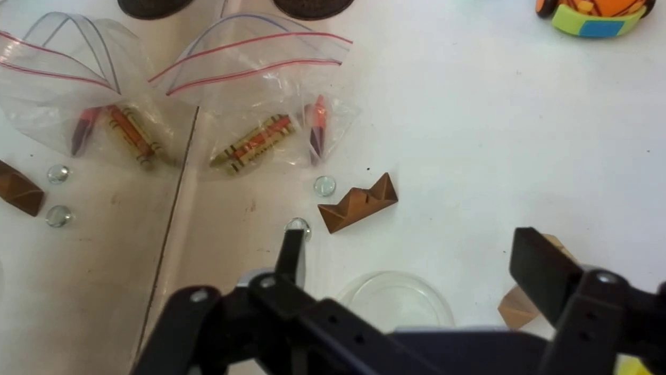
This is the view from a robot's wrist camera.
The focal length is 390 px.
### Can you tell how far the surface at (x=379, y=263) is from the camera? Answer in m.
0.305 m

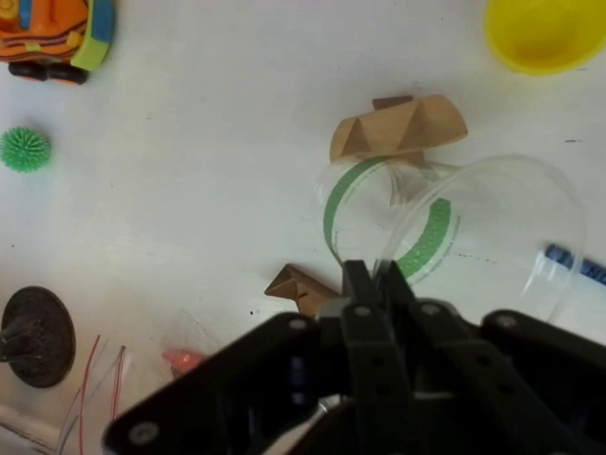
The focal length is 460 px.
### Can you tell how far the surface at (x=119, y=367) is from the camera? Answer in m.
0.390 m

